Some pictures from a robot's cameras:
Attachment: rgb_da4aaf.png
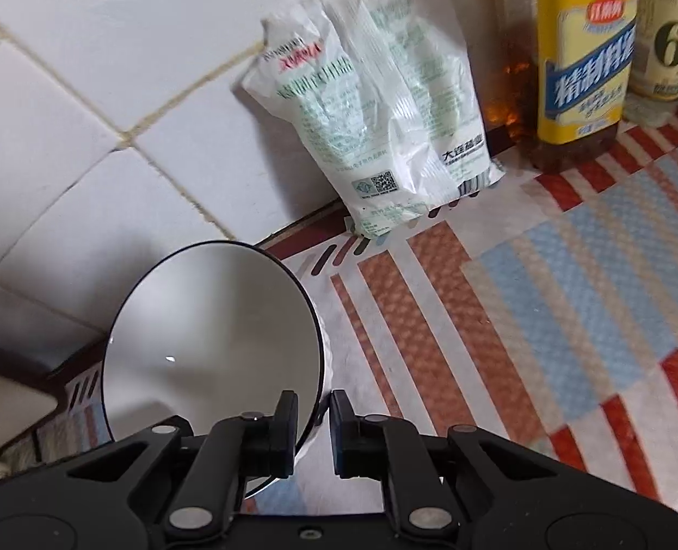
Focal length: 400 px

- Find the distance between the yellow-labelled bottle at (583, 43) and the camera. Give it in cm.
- 15.1 cm
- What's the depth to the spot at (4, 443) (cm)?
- 29.1 cm
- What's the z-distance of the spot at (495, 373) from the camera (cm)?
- 20.4 cm
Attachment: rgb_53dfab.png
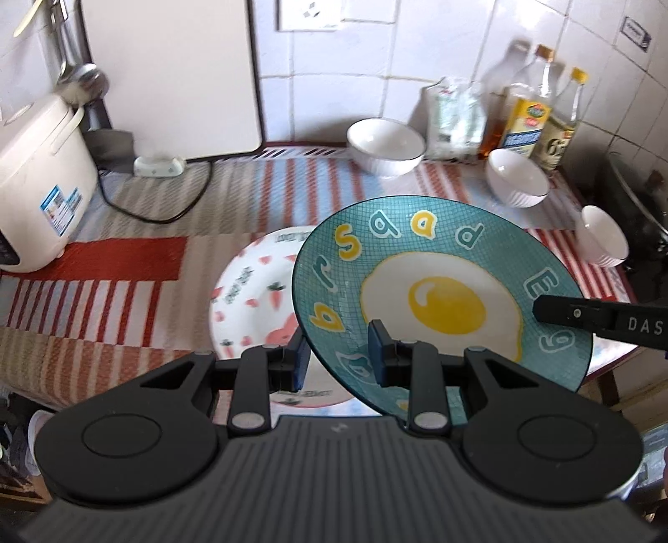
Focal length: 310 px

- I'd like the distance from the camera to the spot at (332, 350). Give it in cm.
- 14.7 cm
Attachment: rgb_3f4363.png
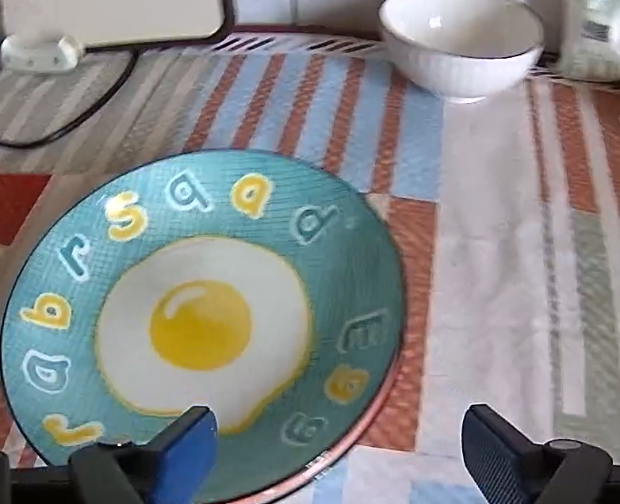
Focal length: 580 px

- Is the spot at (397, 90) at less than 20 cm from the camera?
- no
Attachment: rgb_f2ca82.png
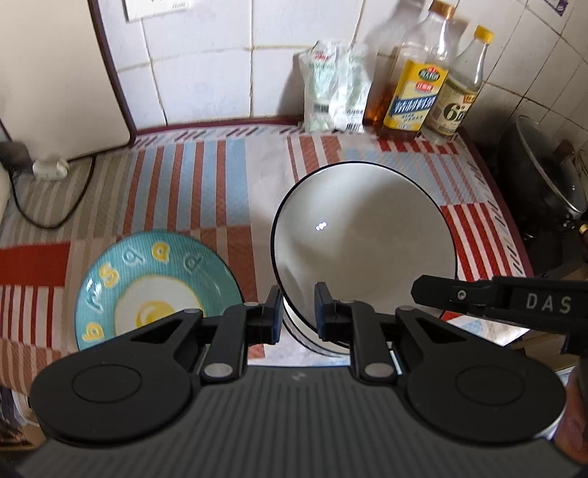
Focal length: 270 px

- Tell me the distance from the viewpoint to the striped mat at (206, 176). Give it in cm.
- 36.8 cm
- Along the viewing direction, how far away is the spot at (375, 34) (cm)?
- 32.0 cm
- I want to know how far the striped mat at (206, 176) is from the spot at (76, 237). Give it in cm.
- 21.9 cm
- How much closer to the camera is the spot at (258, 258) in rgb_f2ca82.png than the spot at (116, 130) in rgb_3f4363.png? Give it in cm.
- 11.1 cm
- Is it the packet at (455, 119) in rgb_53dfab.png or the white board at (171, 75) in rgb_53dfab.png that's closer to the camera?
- the white board
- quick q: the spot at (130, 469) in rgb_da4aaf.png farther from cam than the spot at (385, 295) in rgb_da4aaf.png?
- no
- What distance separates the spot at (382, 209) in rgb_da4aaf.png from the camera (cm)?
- 23.2 cm
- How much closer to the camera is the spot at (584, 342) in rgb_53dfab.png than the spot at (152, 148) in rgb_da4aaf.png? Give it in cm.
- 6.4 cm
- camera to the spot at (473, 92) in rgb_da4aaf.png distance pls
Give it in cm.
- 20.1 cm
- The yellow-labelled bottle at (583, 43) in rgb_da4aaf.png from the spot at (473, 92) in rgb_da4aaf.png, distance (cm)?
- 7.1 cm
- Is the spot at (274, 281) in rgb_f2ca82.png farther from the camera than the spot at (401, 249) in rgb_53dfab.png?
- yes
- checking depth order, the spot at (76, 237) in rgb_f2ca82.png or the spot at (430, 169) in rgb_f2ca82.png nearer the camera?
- the spot at (76, 237) in rgb_f2ca82.png
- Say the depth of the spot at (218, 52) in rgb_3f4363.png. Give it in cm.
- 48.9 cm
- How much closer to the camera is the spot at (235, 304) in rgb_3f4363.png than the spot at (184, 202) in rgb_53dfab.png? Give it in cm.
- 13.3 cm
